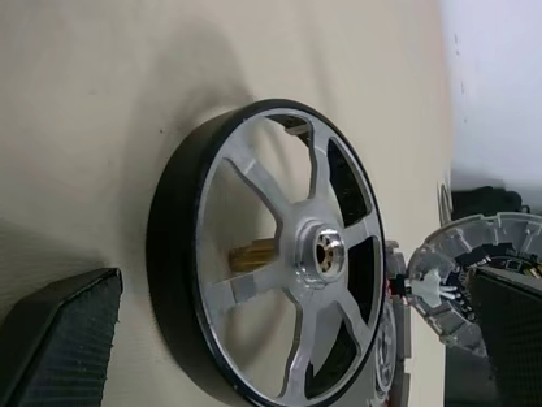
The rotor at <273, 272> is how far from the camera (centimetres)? It's about 12.3 cm away.
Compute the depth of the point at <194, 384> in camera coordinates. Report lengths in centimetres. It's about 12.0 cm away.
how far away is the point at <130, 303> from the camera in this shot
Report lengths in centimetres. About 10.3 cm from the camera.
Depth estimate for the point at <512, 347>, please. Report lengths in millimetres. Its depth is about 85 mm.
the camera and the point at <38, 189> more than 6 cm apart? yes
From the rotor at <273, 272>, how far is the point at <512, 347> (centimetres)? My estimate is 5.5 cm.
